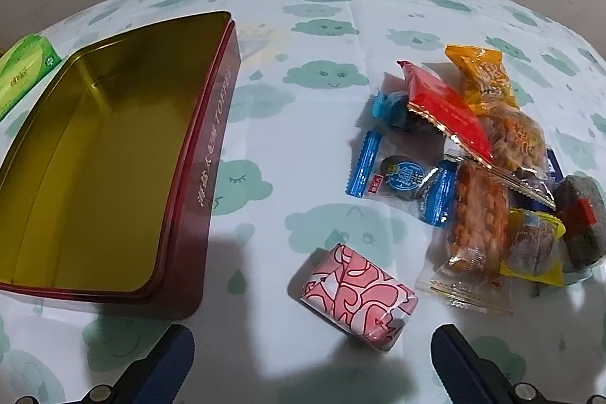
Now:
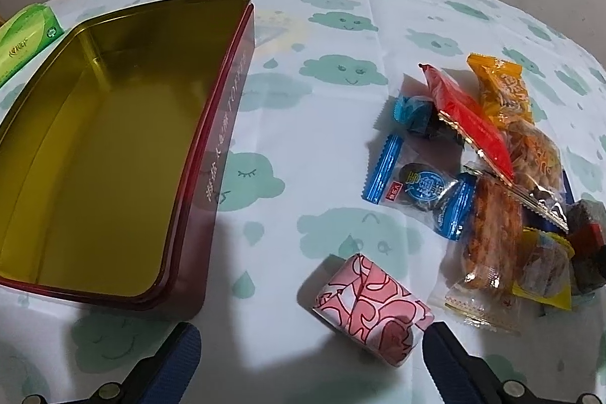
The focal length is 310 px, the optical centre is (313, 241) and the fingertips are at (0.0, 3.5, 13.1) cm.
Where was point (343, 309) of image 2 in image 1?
[327, 295]
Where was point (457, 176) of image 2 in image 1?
[437, 164]
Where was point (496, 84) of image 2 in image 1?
[476, 72]
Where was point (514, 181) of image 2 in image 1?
[495, 163]
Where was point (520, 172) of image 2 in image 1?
[501, 154]
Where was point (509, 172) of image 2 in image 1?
[487, 155]
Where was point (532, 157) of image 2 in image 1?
[512, 138]
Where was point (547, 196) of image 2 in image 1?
[530, 175]
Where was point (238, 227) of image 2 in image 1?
[230, 229]
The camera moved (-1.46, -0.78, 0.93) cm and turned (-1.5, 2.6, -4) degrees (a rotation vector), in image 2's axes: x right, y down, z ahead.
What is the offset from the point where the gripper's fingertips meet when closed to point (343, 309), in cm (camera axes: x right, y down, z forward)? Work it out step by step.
Same point in image 1: (327, 295)
Lens distortion: small
With the camera's turn undone = (327, 295) rotated by (1.5, -2.6, 4) degrees = (309, 287)
Parallax in x = 309 - 343 = -34 px
Pixels from centre = 309 - 313 = -4 px
Depth = (focal length × move right - pixels from centre × move ahead) / parallax = (310 × (-1.46) - (-4) × 0.93) / (-34) = (-452.6 - (-3.72)) / (-34) = -448.88 / (-34) = 13.2 cm
Right of the camera = (x - centre x) × depth / focal length = (343 - 313) × 13.2 / 310 = 1.3 cm
Down from the camera = (y - centre y) × depth / focal length = (309 - 241) × 13.2 / 310 = 2.9 cm
From the fingertips = (right, down, depth) - fingertips = (1.3, 2.9, 13.2) - (0.0, 3.5, 13.1) = (1.3, -0.6, 0.1) cm
Between the fingers? yes
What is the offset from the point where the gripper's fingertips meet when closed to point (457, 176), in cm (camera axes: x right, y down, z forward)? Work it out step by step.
Same point in image 1: (437, 164)
Lens distortion: too large to triangulate
Depth by eye ≈ 16.6 cm
Right of the camera ≈ 8.5 cm
Down from the camera ≈ -3.9 cm
From the fingertips = (right, down, depth) - fingertips = (8.5, -3.9, 16.6) - (0.0, 3.5, 13.1) = (8.5, -7.4, 3.5) cm
Between the fingers? no
